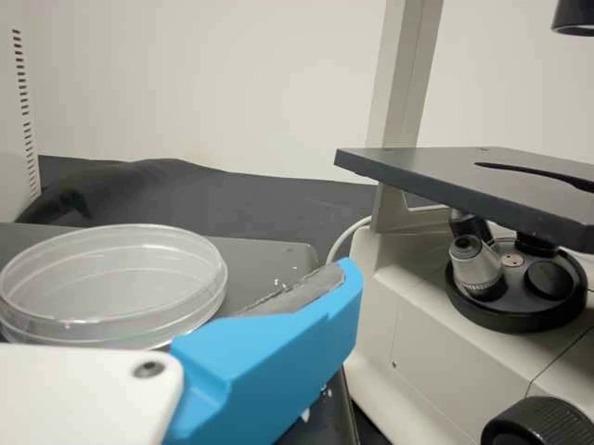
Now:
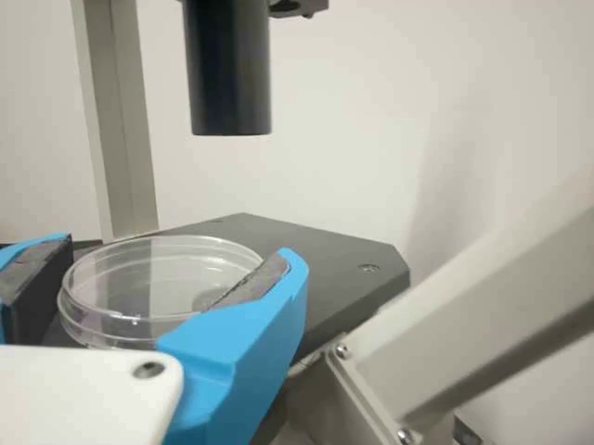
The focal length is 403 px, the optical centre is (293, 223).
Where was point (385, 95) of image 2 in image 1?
out of view
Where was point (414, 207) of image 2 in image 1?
out of view
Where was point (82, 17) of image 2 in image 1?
out of view
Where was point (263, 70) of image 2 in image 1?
out of view
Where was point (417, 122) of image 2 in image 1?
out of view
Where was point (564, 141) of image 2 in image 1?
out of view
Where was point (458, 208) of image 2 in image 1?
out of view
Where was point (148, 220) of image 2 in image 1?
[412, 107]
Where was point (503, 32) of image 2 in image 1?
out of view
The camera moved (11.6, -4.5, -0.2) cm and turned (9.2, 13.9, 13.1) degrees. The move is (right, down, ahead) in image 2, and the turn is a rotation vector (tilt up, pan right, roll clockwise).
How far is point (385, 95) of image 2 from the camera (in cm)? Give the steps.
Same point in image 1: out of view, so can't triangulate
Estimated depth ≈ 38.8 cm
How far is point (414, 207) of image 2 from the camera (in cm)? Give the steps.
Same point in image 1: out of view, so can't triangulate
Estimated depth ≈ 39.9 cm
